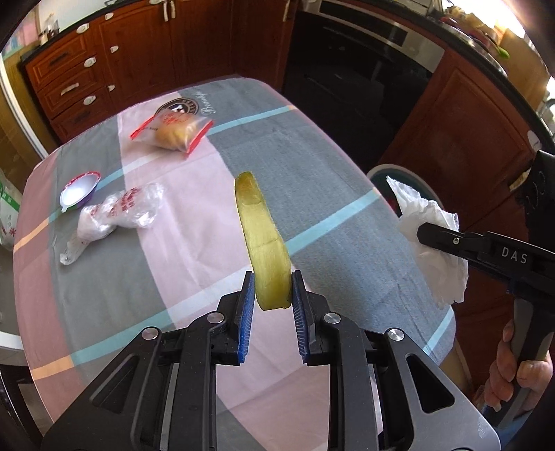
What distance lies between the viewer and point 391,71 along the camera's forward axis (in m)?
0.420

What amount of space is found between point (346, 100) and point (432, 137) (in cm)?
34.0

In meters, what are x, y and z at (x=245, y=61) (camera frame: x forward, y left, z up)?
(0.996, 0.155, 0.978)

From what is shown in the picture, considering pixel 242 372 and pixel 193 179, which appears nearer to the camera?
pixel 242 372

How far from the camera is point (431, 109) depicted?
38.3cm

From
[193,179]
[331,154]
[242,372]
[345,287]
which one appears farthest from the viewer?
[331,154]

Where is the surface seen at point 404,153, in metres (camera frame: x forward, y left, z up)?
(0.540, -0.410, 0.221)

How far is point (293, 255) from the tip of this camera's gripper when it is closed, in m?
0.087

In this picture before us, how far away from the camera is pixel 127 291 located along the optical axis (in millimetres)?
173

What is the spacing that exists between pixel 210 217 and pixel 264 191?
6.9cm

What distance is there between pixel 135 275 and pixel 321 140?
0.986 ft

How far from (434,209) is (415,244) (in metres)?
0.034

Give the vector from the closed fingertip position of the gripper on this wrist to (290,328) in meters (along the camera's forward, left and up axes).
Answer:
(0.050, -0.018, -0.060)

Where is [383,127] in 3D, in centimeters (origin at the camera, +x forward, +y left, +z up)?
(56.4, -35.9, 31.1)

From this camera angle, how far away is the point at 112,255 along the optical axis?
0.187m

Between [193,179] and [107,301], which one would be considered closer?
[107,301]

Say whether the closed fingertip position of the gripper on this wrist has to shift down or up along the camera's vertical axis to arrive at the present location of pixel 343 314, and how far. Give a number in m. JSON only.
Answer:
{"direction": "down", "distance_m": 0.054}

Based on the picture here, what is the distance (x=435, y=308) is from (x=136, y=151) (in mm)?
464

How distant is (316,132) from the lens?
1.000ft

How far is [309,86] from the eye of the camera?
2.432 feet

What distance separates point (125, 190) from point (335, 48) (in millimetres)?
759

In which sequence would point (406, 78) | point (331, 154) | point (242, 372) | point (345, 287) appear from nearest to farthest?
point (242, 372) → point (345, 287) → point (331, 154) → point (406, 78)

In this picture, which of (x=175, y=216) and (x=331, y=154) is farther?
(x=331, y=154)

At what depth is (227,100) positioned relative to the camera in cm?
32.6

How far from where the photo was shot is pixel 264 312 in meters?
0.185

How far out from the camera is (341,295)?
0.655ft

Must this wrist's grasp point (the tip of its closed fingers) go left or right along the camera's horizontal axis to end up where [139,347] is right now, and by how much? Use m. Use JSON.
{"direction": "left", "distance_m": 0.046}
